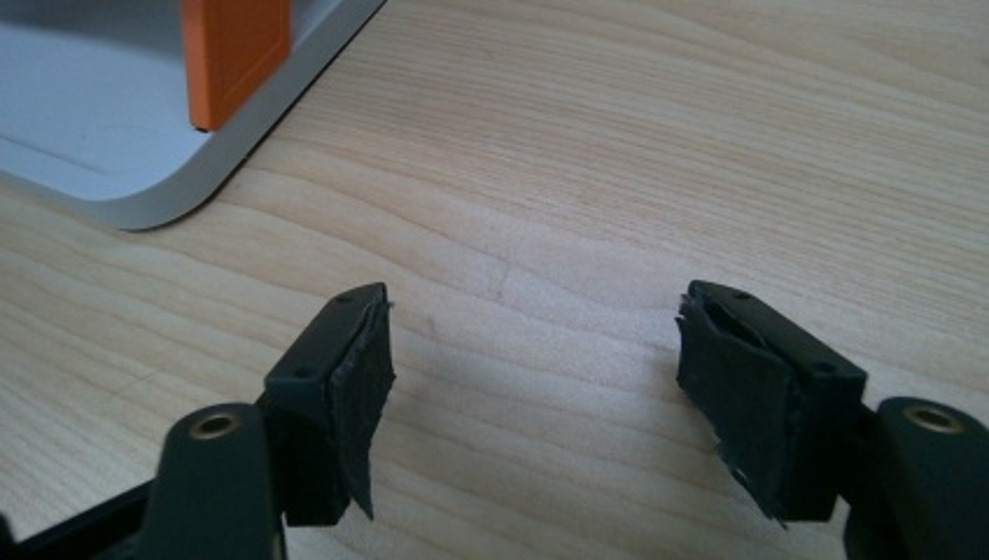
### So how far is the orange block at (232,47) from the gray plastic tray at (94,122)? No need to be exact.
~0.05 m

